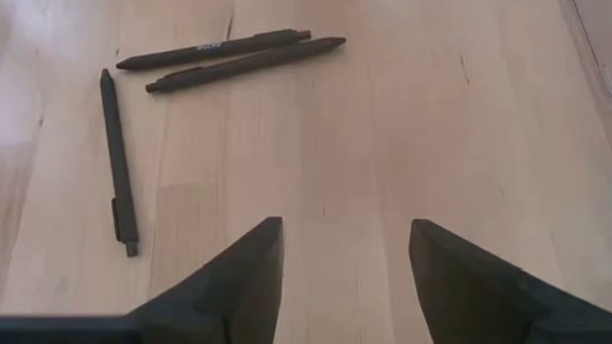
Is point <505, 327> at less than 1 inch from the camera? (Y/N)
N
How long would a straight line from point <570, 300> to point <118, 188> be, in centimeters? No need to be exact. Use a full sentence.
In the real scene, point <570, 300> and point <118, 188> are separated by 26 centimeters, point to point.
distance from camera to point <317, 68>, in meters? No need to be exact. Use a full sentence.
The depth of point <317, 68> is 0.29 meters.
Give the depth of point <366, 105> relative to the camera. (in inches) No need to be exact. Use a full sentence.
From where the picture was taken, point <366, 105> is about 11 inches away.
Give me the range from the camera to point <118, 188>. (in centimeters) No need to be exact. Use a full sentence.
Looking through the camera, point <118, 188> is about 26 centimeters away.
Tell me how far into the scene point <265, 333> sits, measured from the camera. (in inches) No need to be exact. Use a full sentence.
The estimated depth of point <265, 333> from the camera is 3 inches.
